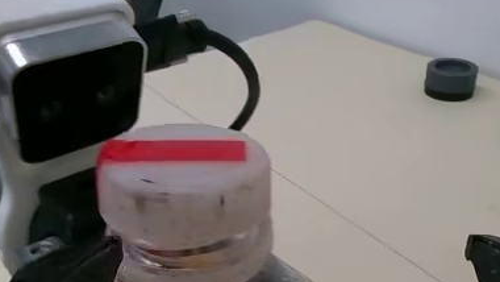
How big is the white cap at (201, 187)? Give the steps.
Real span ~ 3.6 cm
Edges: (98, 187), (270, 187)
Apparent span = 270 - 98 = 172 px
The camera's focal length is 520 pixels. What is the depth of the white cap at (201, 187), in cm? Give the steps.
Distance from the camera = focal length * real span / apparent span = 520 * 3.6 / 172 = 10.9 cm
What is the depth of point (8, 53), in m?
0.132
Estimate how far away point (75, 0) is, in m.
0.145
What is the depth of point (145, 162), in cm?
10.7
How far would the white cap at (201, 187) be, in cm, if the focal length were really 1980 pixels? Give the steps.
Distance from the camera = focal length * real span / apparent span = 1980 * 3.6 / 172 = 41.4 cm
